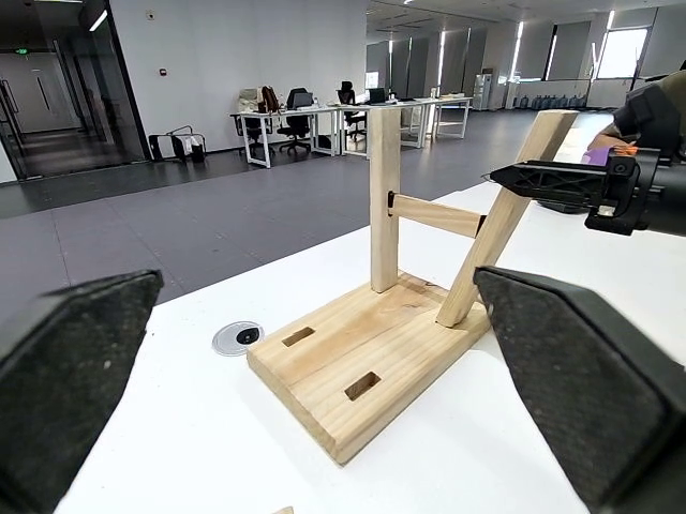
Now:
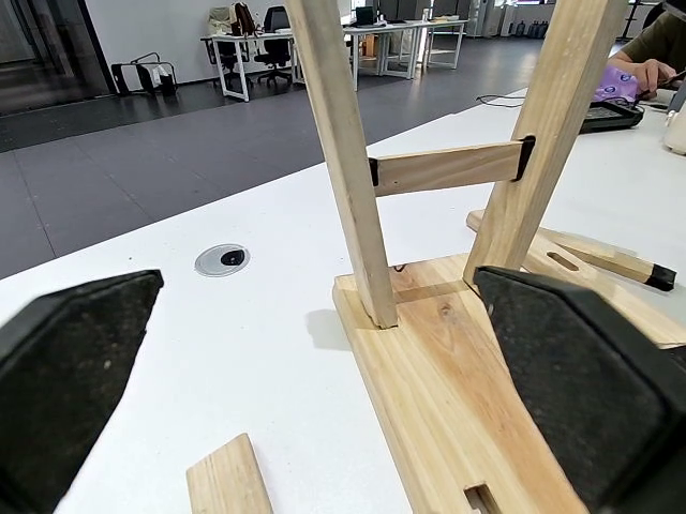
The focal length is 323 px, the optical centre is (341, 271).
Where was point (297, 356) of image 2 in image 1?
[304, 446]
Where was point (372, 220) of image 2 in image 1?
moved
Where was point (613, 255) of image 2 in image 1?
hidden
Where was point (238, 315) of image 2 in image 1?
[249, 397]
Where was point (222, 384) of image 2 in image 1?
[230, 476]
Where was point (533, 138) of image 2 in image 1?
moved
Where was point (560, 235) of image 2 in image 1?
hidden
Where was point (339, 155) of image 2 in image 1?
moved
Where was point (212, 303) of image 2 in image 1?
[226, 384]
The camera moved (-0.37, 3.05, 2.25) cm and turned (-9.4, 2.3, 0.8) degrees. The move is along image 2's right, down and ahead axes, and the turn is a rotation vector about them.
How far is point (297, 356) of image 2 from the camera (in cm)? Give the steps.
Same point in image 1: (304, 446)
Lens distortion: small
Corrected for the turn = (304, 446) rotated by (9.4, -2.3, -0.8) degrees = (296, 384)
Parallax in y = 384 - 356 = 28 px
Pixels from centre = 384 - 271 = 113 px
Depth = (focal length · move down - pixels from centre · move ahead) / parallax = (323 · 3.05 - 113 · 2.25) / 28 = (985.15 - 254.25) / 28 = 730.9 / 28 = 26.1 cm
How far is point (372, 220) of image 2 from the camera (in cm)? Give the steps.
Same point in image 1: it moved, so can't triangulate
Depth by eye ≈ 21.1 cm
